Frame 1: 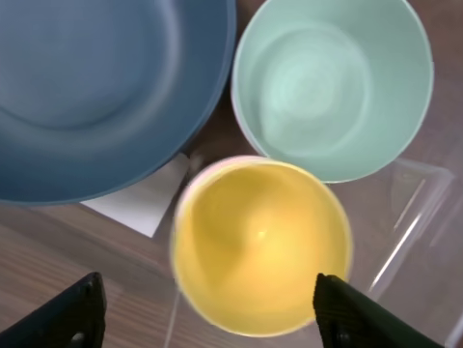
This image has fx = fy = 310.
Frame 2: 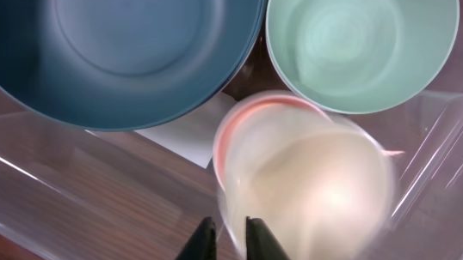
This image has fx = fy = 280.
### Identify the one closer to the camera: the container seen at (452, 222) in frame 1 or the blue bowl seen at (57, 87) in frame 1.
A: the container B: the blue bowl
B

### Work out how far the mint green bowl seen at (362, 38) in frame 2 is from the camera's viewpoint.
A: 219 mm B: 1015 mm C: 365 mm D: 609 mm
A

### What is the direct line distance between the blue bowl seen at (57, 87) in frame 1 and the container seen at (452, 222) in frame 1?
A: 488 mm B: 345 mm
B

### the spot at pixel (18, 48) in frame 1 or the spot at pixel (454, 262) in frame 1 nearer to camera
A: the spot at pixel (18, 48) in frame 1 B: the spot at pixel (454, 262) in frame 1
A

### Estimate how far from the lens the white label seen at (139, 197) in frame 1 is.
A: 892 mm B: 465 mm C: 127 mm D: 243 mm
D

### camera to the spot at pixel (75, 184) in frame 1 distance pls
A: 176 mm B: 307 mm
A

